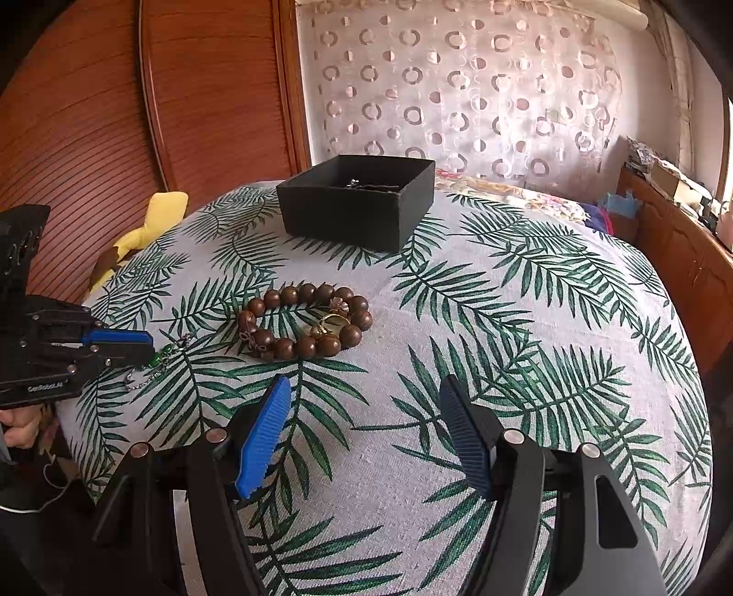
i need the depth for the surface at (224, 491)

0.050m.

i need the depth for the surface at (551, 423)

0.120m.

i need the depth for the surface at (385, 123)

1.794m.

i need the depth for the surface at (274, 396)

0.095m.

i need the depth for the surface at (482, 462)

0.067m.

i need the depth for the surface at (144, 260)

0.298m.

